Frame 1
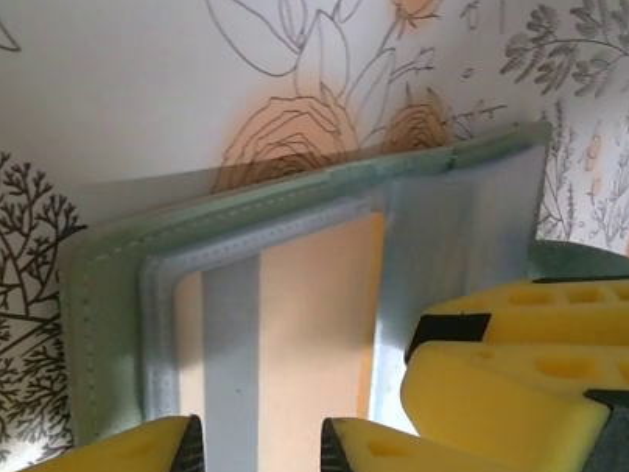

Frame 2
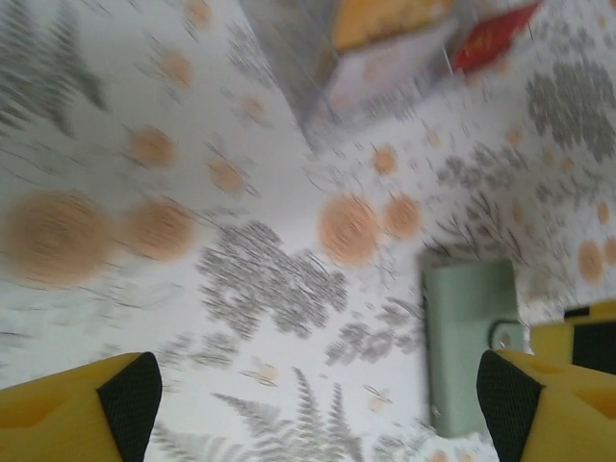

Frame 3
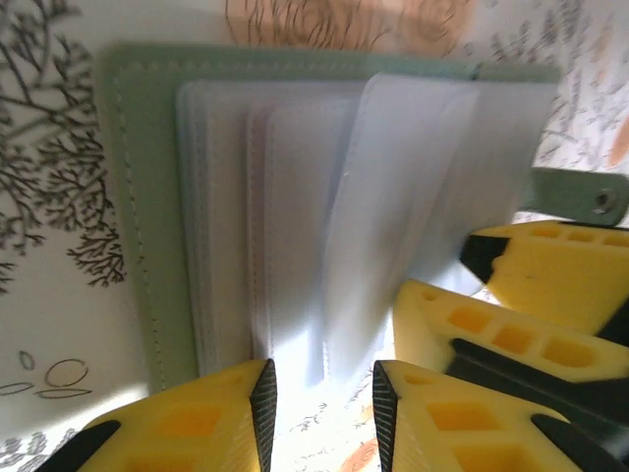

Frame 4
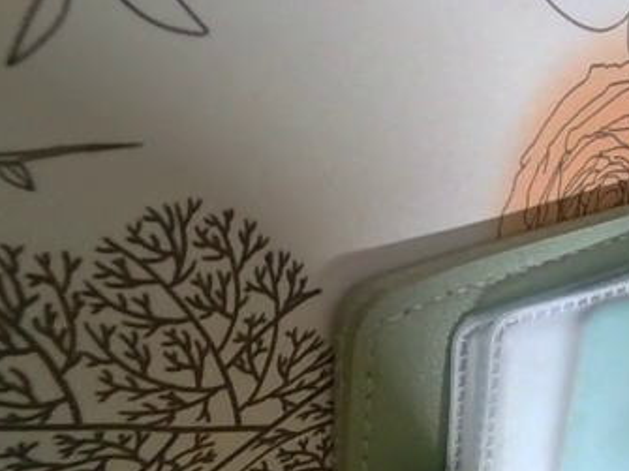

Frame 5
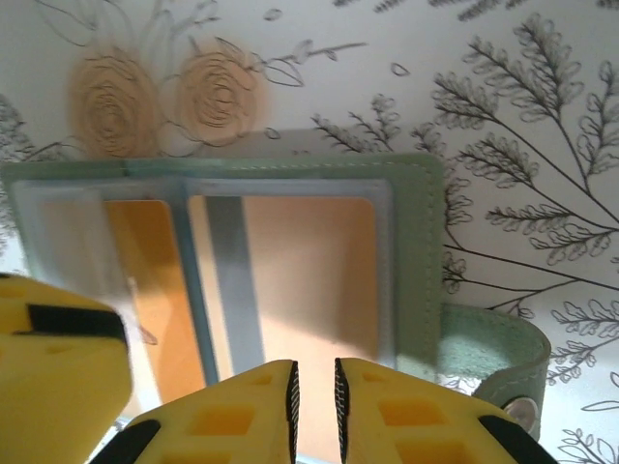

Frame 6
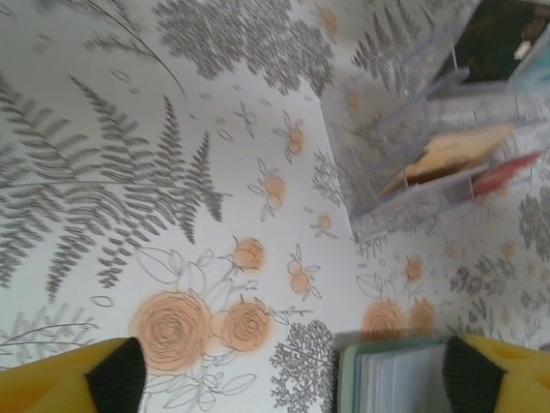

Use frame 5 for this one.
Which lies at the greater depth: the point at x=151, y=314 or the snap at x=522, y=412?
The point at x=151, y=314.
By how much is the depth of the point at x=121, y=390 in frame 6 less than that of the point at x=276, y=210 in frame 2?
4.8 inches.
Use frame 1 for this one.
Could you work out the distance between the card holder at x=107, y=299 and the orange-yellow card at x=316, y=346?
2.0 inches.
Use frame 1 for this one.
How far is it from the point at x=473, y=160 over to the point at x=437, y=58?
1.1 inches.
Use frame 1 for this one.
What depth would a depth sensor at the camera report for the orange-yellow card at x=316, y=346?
4.9 inches.
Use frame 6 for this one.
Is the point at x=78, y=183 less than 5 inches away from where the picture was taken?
No.
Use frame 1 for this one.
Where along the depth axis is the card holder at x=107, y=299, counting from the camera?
3.5 inches.
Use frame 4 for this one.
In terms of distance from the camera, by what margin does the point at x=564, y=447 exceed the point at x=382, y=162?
0.8 inches.
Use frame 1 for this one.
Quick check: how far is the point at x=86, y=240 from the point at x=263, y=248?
1.2 inches.
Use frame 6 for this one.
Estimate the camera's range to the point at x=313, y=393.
8.8 inches.
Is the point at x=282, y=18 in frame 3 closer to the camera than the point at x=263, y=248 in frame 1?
Yes.
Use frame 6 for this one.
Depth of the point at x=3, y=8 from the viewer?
6.7 inches.
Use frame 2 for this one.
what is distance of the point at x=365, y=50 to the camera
7.1 inches.
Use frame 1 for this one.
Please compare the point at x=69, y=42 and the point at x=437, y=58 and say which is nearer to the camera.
The point at x=69, y=42.
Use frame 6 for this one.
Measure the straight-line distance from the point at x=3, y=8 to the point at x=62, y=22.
0.9 inches.
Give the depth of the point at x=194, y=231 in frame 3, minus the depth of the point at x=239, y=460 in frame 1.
-1.4 inches.
